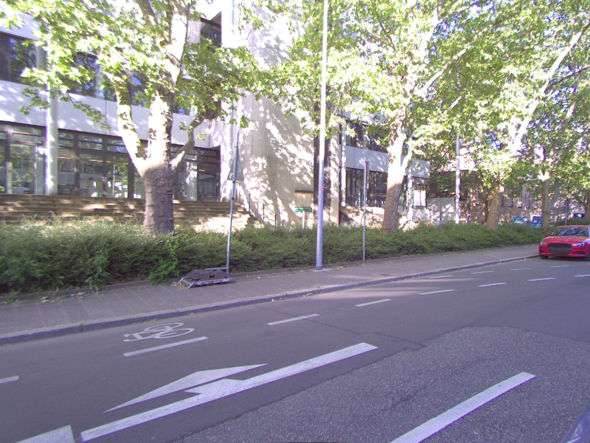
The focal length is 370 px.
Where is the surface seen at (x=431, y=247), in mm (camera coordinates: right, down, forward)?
(5558, 999, 14643)

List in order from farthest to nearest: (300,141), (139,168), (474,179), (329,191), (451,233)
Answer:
(474,179) → (329,191) → (300,141) → (451,233) → (139,168)

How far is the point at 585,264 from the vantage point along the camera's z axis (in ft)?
40.7

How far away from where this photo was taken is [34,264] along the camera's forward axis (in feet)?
21.5

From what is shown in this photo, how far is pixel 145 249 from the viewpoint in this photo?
793cm

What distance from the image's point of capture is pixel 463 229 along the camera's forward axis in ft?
57.7

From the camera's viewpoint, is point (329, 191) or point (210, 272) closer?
point (210, 272)

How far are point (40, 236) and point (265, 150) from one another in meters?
13.0

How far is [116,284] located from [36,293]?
127 cm

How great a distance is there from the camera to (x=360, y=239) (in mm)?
12648

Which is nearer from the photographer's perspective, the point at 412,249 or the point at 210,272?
the point at 210,272

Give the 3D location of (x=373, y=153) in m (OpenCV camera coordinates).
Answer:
(6.79, -5.68, 31.35)

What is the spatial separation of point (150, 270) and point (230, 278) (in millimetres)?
1704

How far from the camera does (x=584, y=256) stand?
15.2 metres

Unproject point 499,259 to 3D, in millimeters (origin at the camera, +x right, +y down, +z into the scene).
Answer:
(7859, 1399, 13692)

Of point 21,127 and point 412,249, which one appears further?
point 21,127

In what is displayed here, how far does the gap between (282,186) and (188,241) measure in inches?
456

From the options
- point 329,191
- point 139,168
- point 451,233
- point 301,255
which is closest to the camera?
point 139,168

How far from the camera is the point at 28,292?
6671 millimetres

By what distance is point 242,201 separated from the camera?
63.5 ft

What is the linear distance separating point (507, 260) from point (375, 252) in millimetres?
5885

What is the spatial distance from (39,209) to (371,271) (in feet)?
38.1

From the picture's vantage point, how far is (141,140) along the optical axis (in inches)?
353
